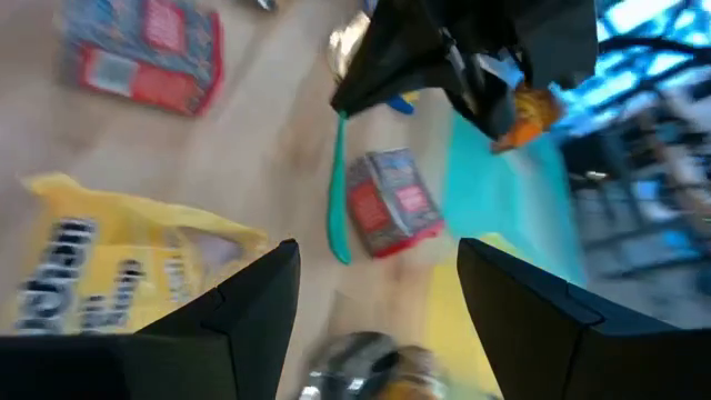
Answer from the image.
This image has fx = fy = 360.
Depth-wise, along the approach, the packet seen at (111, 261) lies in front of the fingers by 3.6 centimeters.
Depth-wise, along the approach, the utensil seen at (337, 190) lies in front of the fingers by 19.7 centimeters.
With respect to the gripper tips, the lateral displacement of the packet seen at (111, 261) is 11.2 centimeters left.
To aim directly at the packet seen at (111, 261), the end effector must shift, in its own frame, down.
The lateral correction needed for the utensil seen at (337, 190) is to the left.
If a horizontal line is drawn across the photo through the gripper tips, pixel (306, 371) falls below it.
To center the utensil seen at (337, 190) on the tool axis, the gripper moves 2.4 centimeters left and 4.8 centimeters down.
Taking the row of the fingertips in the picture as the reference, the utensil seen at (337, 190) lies above it.
